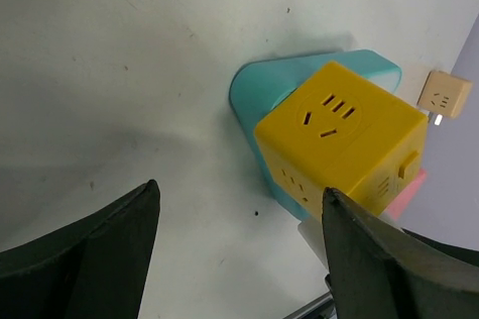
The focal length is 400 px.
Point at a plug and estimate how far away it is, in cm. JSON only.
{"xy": [444, 96], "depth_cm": 57.9}
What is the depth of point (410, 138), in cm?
17.8
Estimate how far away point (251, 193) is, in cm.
28.4
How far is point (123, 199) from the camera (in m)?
0.12
